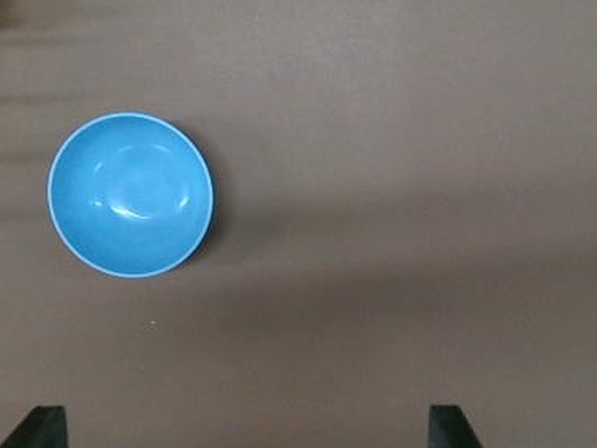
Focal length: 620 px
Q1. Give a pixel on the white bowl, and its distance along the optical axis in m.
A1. I can't spot any white bowl.

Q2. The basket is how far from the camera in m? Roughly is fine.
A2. This photo doesn't show any basket.

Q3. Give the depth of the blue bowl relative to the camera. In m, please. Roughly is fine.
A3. Roughly 0.53 m

